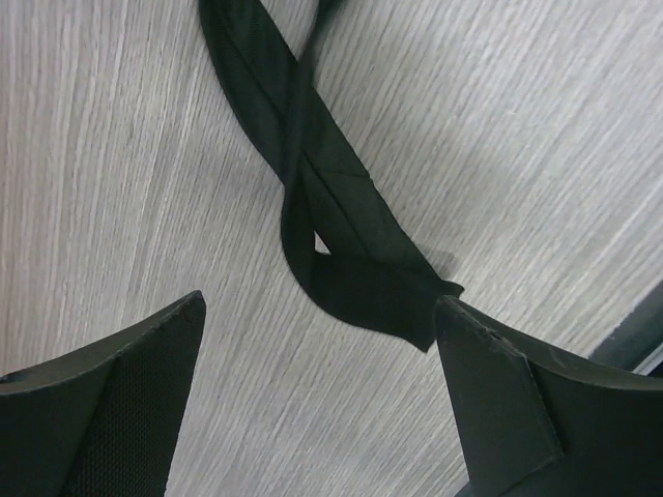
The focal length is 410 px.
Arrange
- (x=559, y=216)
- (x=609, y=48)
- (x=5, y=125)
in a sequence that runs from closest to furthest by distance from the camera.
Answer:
1. (x=609, y=48)
2. (x=559, y=216)
3. (x=5, y=125)

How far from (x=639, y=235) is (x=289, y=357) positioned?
0.584ft

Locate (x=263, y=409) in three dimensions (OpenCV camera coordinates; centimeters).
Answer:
(-4.2, 9.7, 24.8)

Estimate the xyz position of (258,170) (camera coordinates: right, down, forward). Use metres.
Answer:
(-0.034, -0.037, 0.188)

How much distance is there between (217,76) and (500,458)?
6.78 inches

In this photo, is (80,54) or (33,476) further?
(80,54)

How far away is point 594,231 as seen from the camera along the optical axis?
0.17 meters

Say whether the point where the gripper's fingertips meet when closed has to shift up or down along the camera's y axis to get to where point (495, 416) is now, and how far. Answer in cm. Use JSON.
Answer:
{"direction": "down", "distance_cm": 2.2}

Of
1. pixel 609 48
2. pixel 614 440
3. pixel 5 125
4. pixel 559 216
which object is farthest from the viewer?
pixel 5 125

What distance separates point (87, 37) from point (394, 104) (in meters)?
0.14

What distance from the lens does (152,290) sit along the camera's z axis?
0.743 ft

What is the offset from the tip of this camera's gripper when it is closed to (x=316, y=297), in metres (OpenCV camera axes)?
(-0.005, 0.006, 0.060)

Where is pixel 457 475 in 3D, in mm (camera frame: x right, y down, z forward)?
(75, 136, 243)

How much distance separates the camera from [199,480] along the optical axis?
287 millimetres

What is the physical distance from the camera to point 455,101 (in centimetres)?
16.3

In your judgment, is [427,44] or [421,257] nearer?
[427,44]

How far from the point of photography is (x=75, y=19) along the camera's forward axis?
0.17m

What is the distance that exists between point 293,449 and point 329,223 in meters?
0.16

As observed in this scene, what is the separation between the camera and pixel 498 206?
0.18 metres

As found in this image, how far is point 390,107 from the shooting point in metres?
0.17

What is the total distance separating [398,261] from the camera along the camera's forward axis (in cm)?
19.3

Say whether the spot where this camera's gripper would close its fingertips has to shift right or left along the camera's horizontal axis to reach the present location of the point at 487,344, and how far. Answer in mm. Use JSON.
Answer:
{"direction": "right", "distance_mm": 43}

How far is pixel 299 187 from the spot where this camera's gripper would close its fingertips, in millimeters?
61

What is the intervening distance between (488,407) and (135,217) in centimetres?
18.6

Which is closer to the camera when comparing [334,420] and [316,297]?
[316,297]

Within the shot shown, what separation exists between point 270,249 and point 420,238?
0.07 metres

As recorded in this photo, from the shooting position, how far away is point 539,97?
0.16m
